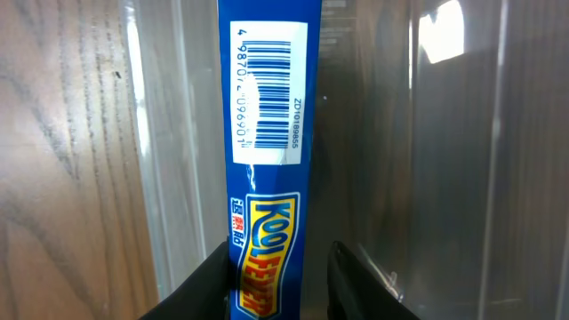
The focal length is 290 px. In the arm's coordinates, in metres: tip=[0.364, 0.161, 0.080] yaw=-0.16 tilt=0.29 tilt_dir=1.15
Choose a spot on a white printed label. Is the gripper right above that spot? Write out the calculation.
White printed label: pixel (268, 41)
Going straight down, the gripper lands at: (281, 264)
Error right in the image ≈ -0.005 m
Error up in the image ≈ 0.066 m
Image right, in the arm's axes = (cos(yaw), sin(yaw)) = (cos(-0.16), sin(-0.16)) = (0.987, -0.159)
Image up, in the arm's axes = (-sin(yaw), cos(yaw)) = (0.159, 0.987)
Move = error right · image right + error up · image up = -0.005 · (0.987, -0.159) + 0.066 · (0.159, 0.987) = (0.006, 0.066) m
New position = tip + move = (0.364, 0.161) + (0.006, 0.066) = (0.370, 0.227) m
Distance to move = √(0.006² + 0.066²) = 0.066 m
Lined up (within 0.02 m)? 0.066 ≥ 0.02, so no
